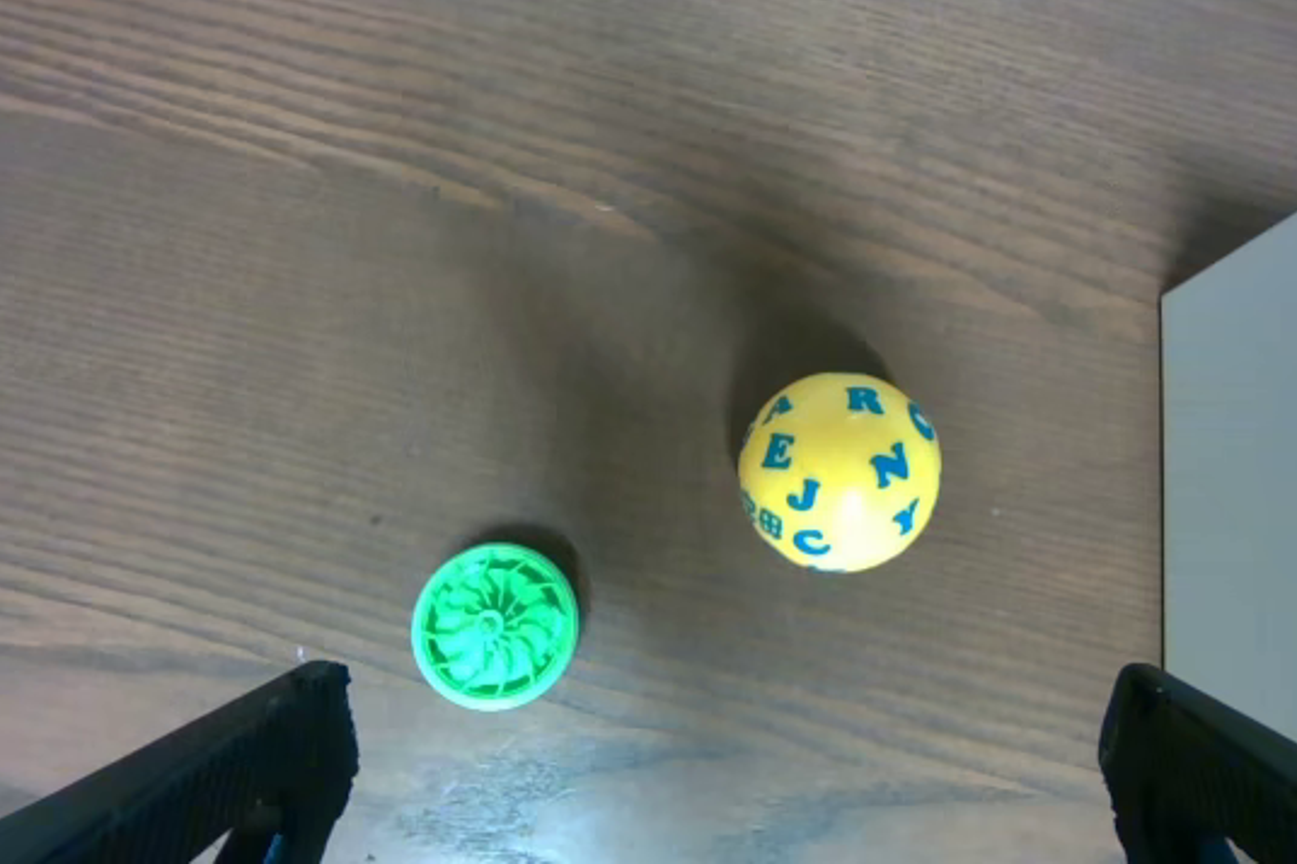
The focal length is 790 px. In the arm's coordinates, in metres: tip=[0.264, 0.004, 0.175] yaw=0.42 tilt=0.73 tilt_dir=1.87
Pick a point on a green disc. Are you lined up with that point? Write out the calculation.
Green disc: at (494, 623)
Where the gripper would land if lowered vertically: (650, 668)
Offset right in the image ≈ -0.051 m
Offset up in the image ≈ 0.014 m
Image right, in the arm's axes = (cos(yaw), sin(yaw)) = (cos(0.42), sin(0.42)) = (0.913, 0.408)
Image up, in the arm's axes = (-sin(yaw), cos(yaw)) = (-0.408, 0.913)
Move = offset right × image right + offset up × image up = -0.051 × (0.913, 0.408) + 0.014 × (-0.408, 0.913) = (-0.052, -0.008) m
New position = tip + move = (0.264, 0.004) + (-0.052, -0.008) = (0.212, -0.004) m
Length of the move = √((-0.052)² + (-0.008)²) = 0.053 m
Lined up (within 0.02 m)? 0.053 ≥ 0.02, so no
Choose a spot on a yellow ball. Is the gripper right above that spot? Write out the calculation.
Yellow ball: at (838, 456)
Where the gripper would land if lowered vertically: (650, 668)
Offset right in the image ≈ 0.051 m
Offset up in the image ≈ 0.062 m
Image right, in the arm's axes = (cos(yaw), sin(yaw)) = (cos(0.42), sin(0.42)) = (0.913, 0.408)
Image up, in the arm's axes = (-sin(yaw), cos(yaw)) = (-0.408, 0.913)
Move = offset right × image right + offset up × image up = 0.051 × (0.913, 0.408) + 0.062 × (-0.408, 0.913) = (0.021, 0.077) m
New position = tip + move = (0.264, 0.004) + (0.021, 0.077) = (0.285, 0.081) m
Length of the move = √(0.021² + 0.077²) = 0.080 m
Lined up (within 0.02 m)? 0.080 ≥ 0.02, so no
